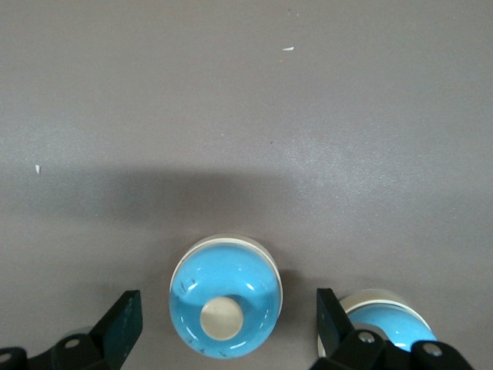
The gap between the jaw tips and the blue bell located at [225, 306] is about 2.9 centimetres.
